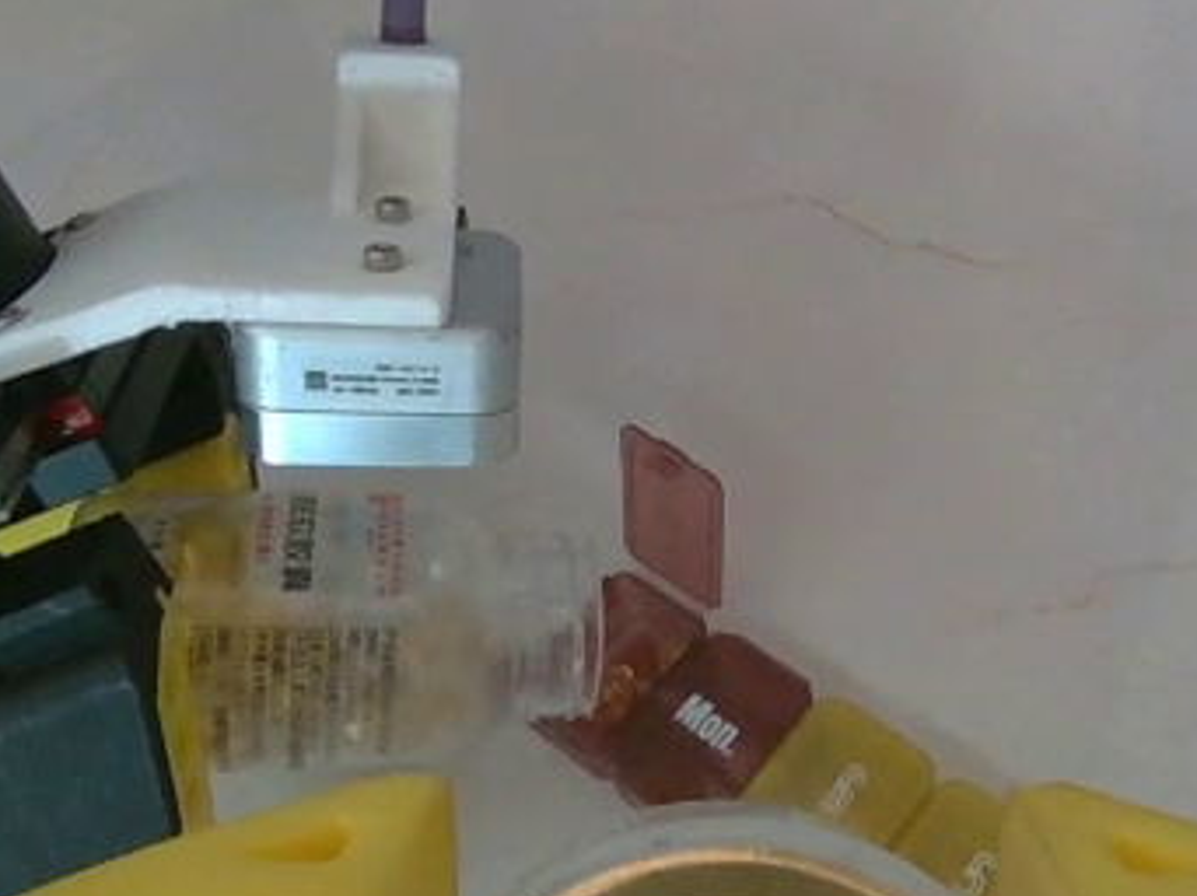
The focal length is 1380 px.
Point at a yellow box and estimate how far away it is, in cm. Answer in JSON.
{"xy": [841, 768], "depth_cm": 26.2}
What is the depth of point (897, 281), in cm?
38.2
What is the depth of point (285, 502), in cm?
24.4
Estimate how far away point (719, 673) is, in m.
0.281
